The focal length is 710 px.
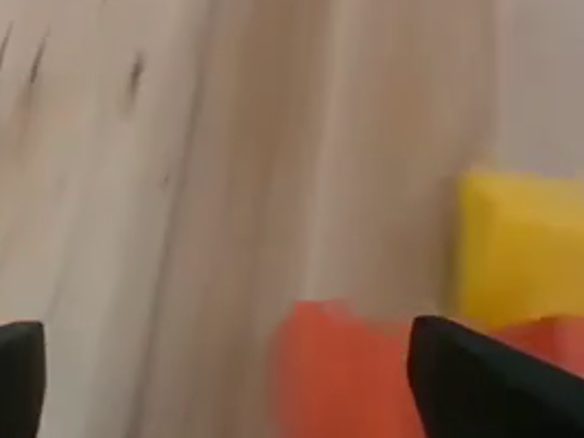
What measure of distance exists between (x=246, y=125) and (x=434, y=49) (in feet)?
0.187

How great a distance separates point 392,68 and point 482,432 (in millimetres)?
124

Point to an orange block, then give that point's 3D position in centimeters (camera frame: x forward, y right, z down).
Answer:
[351,388], at (15.2, 1.2, 3.5)

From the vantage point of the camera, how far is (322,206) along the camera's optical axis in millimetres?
176

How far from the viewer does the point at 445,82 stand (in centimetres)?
19.7

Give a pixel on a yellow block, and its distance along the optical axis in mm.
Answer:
[532, 244], 166 mm

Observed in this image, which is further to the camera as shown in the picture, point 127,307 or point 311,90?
point 311,90

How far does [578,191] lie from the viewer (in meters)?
0.183

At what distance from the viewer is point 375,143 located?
0.610 feet

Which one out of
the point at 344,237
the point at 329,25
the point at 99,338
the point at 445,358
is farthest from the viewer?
the point at 329,25

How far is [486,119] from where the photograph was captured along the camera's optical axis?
0.637 feet

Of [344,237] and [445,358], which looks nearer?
[445,358]

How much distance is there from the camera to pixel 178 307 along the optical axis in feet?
0.524

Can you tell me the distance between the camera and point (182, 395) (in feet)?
0.500

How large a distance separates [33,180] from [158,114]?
0.118 ft

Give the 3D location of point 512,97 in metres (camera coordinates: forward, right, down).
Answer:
(0.198, 0.056, -0.032)

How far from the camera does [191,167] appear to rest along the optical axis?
0.174m

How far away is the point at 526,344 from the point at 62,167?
112mm

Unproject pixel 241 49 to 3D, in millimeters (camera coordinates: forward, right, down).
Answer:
(190, -14, -45)
